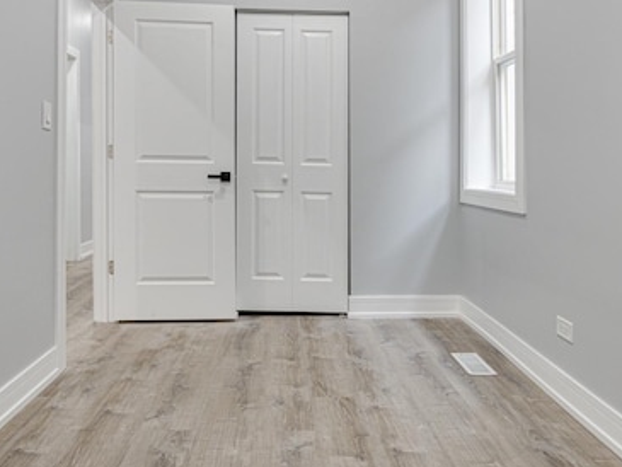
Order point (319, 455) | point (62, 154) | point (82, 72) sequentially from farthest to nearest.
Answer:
point (82, 72)
point (62, 154)
point (319, 455)

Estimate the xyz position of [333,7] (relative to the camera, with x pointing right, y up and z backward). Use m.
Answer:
(0.14, 1.48, -3.44)

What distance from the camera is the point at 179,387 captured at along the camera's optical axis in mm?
2411

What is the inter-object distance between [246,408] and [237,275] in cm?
142

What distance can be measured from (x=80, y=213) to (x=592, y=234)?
5.19 meters

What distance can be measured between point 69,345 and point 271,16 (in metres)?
2.38

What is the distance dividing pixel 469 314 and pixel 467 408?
4.24ft

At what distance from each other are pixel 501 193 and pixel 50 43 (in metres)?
2.40

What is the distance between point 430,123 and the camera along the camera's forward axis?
3584mm

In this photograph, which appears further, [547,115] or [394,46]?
[394,46]

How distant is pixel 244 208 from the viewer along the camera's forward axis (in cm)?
352

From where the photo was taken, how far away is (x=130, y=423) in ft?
6.72

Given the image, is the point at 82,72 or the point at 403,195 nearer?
the point at 403,195

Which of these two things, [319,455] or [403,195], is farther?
[403,195]

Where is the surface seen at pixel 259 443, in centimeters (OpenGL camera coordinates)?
(-19, -73, -194)

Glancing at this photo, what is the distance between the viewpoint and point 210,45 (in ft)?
10.7

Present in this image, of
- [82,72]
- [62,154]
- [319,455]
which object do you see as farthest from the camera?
[82,72]

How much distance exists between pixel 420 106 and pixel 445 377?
1.75 m

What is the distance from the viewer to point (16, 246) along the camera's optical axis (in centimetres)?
202

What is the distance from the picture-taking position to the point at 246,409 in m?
2.21

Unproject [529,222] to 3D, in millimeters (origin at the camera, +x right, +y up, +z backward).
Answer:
(1023, 65, -2719)

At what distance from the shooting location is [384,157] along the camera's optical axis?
11.7ft

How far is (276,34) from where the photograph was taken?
11.3 ft
